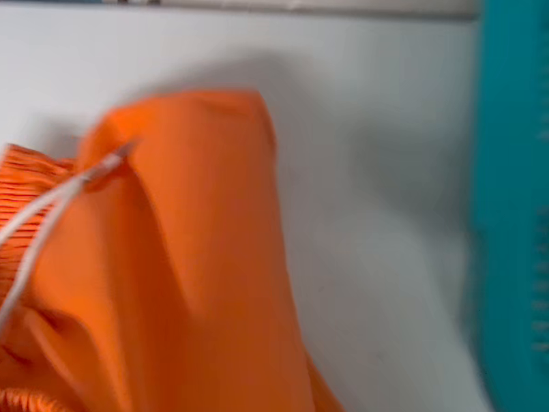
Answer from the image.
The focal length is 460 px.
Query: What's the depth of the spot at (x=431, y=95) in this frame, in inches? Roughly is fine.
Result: Approximately 12 in
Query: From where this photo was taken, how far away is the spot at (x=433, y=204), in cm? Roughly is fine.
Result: Approximately 28 cm
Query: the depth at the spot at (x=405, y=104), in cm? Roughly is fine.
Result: Approximately 30 cm
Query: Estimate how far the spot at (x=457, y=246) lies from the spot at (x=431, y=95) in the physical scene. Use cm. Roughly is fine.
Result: Approximately 8 cm
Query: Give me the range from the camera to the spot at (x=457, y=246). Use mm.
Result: Approximately 276 mm
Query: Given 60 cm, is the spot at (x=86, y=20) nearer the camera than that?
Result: Yes
